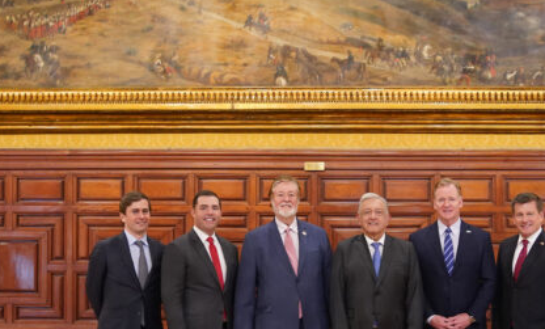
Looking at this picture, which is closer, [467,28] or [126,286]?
[126,286]

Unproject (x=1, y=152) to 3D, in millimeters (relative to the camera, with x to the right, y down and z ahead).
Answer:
(-1862, -83, 5363)

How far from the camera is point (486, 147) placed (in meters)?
5.14

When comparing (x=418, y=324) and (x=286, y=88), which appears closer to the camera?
(x=418, y=324)

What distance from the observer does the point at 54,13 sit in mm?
5441

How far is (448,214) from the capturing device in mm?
4309

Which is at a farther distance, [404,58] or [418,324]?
[404,58]

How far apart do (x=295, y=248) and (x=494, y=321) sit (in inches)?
49.3

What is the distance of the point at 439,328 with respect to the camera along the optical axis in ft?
14.0

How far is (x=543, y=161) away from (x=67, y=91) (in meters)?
3.33

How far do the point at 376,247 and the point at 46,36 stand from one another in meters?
2.81

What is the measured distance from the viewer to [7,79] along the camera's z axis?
547 centimetres

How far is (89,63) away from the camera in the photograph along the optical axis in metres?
5.41

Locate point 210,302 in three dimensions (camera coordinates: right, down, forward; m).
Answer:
(-0.35, 0.77, 4.29)

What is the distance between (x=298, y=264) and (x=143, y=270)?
0.90m

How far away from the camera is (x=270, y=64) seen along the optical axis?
17.3 feet

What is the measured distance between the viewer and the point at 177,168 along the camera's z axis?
524cm

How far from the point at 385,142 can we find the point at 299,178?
0.65 m

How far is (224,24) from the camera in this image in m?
5.32

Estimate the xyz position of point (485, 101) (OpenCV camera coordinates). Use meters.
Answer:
(1.47, -0.43, 5.12)

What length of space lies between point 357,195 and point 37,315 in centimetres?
234
